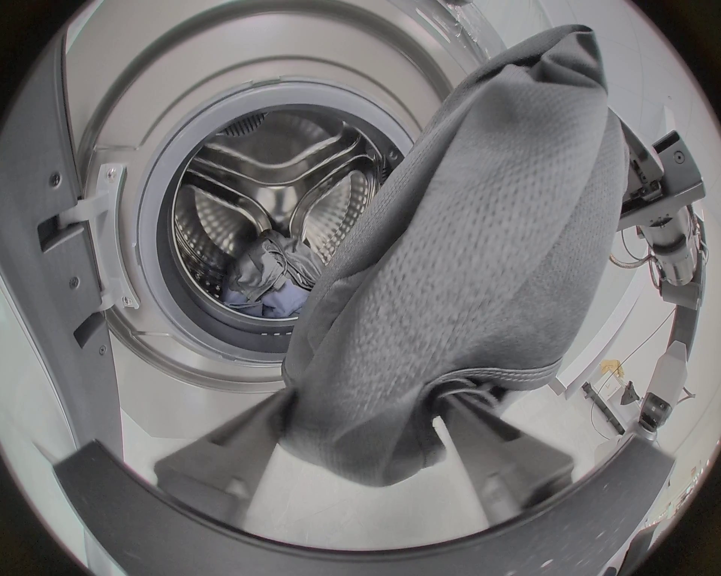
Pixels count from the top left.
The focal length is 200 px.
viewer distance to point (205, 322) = 7.7 inches
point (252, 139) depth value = 11.6 inches
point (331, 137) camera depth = 14.3 inches
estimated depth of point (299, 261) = 15.5 inches
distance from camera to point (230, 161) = 11.7 inches
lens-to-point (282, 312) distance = 12.9 inches
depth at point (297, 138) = 13.0 inches
